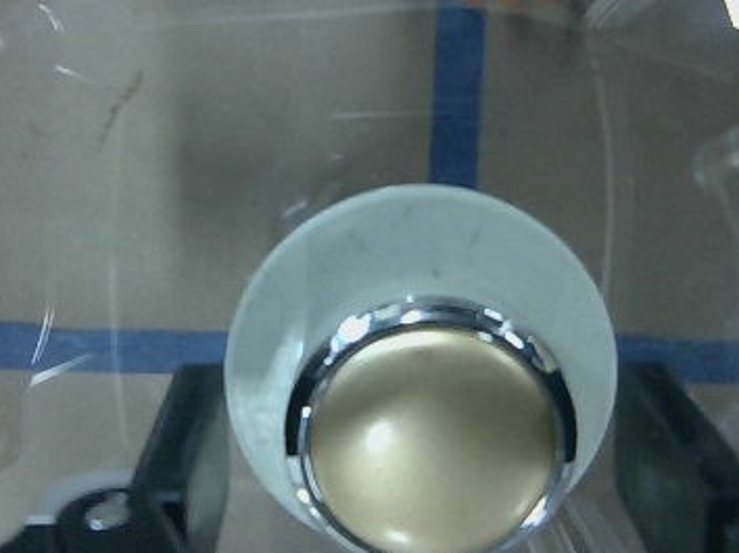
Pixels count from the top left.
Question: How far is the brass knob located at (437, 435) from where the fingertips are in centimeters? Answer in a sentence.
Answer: The brass knob located at (437, 435) is located 1.7 centimeters from the end effector's fingertips.

